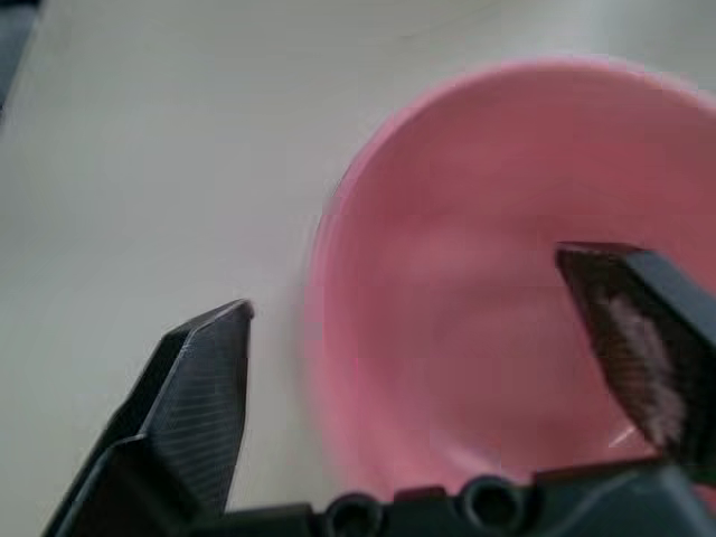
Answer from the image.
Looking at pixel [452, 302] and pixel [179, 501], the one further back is pixel [452, 302].
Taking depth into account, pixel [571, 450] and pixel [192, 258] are 13 cm apart.
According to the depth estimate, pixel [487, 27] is 18 cm from the camera.
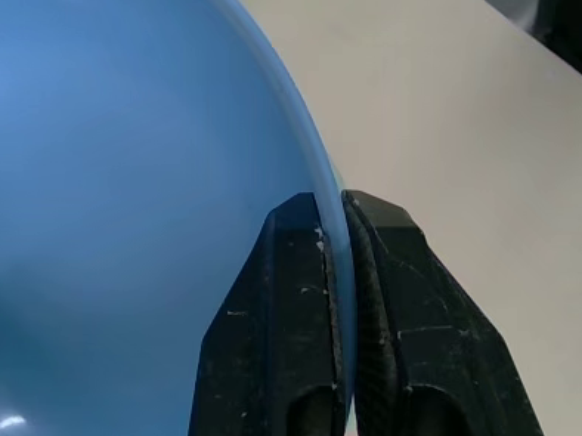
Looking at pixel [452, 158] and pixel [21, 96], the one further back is pixel [452, 158].
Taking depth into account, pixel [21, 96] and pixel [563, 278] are 18 cm apart.
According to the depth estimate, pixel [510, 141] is 22 cm from the camera.
